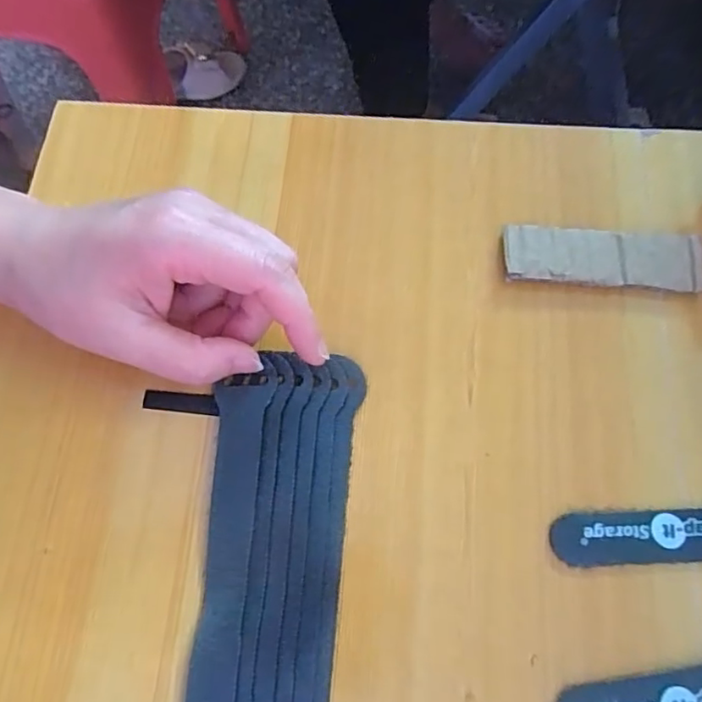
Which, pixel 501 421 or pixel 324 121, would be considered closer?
pixel 501 421

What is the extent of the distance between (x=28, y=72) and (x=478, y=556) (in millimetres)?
1117

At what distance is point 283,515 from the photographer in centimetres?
21.7

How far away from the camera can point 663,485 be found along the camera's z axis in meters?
0.230

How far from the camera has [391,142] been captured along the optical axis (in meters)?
0.292

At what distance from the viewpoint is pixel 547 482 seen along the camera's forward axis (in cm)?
23.1

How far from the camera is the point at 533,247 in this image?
261mm

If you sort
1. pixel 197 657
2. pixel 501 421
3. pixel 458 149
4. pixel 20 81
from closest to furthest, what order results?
pixel 197 657
pixel 501 421
pixel 458 149
pixel 20 81

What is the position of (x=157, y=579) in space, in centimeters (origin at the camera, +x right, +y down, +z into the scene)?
(-7.4, 8.7, 21.3)

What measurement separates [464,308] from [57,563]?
0.649ft

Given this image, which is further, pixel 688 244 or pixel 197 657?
pixel 688 244

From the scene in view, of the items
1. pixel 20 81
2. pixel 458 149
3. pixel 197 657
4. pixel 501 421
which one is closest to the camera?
pixel 197 657

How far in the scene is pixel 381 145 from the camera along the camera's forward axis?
0.957 feet

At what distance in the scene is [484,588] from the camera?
0.703ft

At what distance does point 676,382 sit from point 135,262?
226 millimetres

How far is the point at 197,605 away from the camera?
209mm

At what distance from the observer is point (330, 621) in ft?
0.675

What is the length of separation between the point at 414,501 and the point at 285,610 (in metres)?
0.064

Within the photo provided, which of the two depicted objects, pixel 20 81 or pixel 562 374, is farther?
pixel 20 81

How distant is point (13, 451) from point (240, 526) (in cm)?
10.1

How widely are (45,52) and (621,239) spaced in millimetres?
1057

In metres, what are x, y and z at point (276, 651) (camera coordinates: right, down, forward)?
(-0.027, 0.108, 0.200)

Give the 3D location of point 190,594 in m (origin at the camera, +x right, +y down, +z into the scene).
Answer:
(-0.060, 0.092, 0.211)
